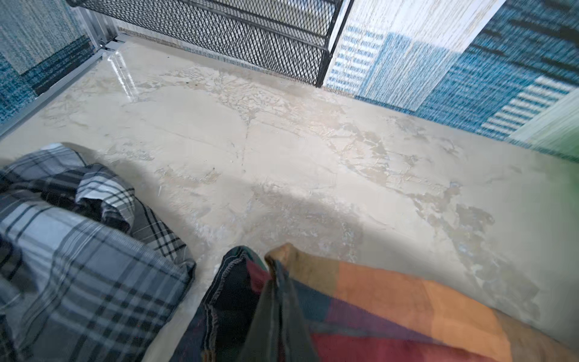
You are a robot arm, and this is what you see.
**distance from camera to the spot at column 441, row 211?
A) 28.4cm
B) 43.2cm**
A)

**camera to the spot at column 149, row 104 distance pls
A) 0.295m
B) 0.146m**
A)

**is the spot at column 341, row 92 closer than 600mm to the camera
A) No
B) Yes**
B)

